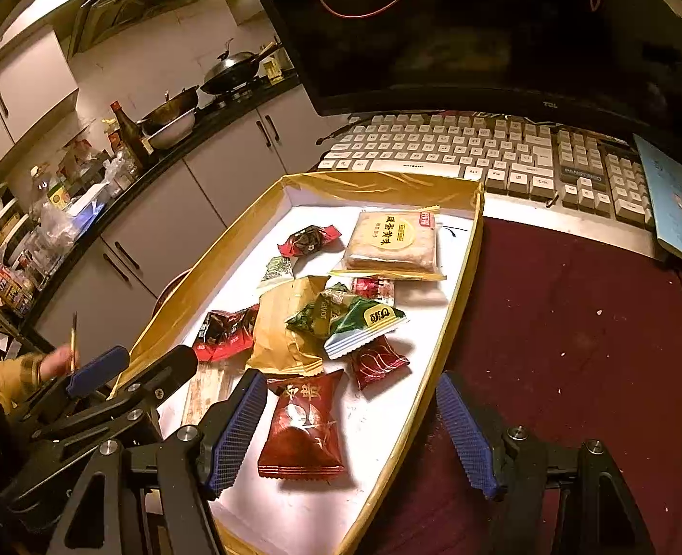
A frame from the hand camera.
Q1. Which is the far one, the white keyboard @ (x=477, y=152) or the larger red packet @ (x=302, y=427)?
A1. white keyboard

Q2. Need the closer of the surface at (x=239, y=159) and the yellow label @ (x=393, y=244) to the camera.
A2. yellow label @ (x=393, y=244)

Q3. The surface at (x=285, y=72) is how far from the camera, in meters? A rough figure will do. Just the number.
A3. 1.52

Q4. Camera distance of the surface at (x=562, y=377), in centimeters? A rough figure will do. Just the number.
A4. 14

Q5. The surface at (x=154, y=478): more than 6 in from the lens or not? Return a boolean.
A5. False

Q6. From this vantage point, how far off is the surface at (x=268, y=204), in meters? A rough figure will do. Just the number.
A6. 0.33

